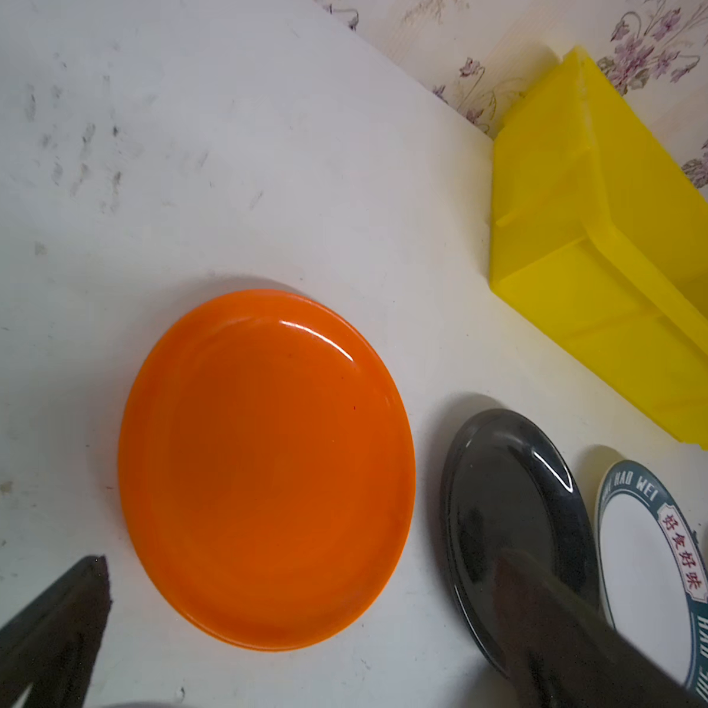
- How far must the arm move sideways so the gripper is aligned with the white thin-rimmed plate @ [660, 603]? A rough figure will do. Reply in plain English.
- Centering the tool tip on the white thin-rimmed plate @ [660, 603] calls for a sideways translation of 29 cm to the right.
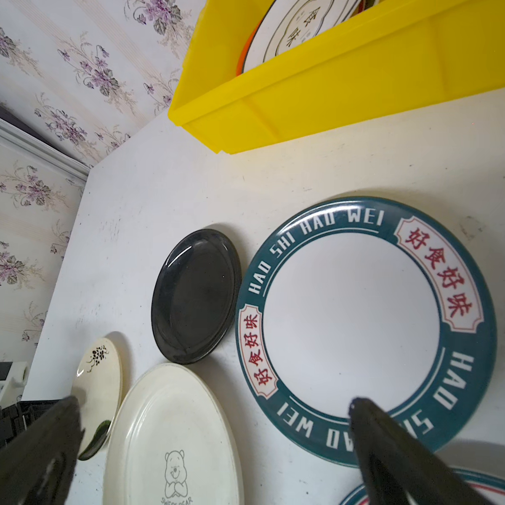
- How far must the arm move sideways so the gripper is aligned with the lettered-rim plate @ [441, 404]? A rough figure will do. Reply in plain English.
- Centering the tool tip on the lettered-rim plate @ [441, 404] calls for a sideways translation of 13 cm to the right.
